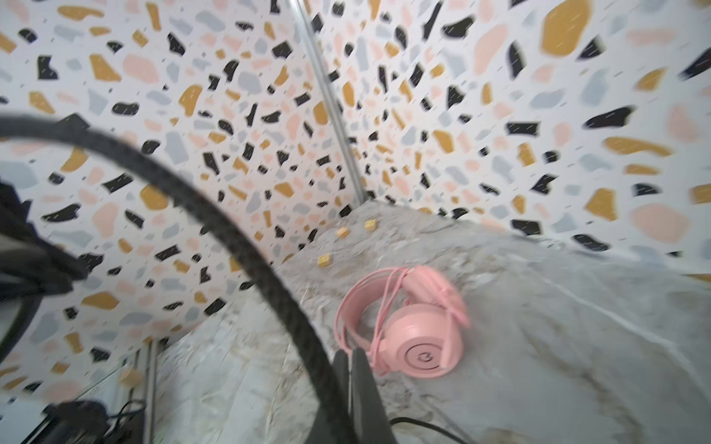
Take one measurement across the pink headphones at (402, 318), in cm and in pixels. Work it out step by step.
Actual size ~ 15.3 cm
Endpoints: (399, 370), (405, 267)
Apparent size = sqrt((405 - 399)**2 + (370 - 267)**2) = 103 px
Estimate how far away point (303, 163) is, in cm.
80.0
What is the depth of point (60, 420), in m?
0.33
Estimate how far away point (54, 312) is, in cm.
54.3
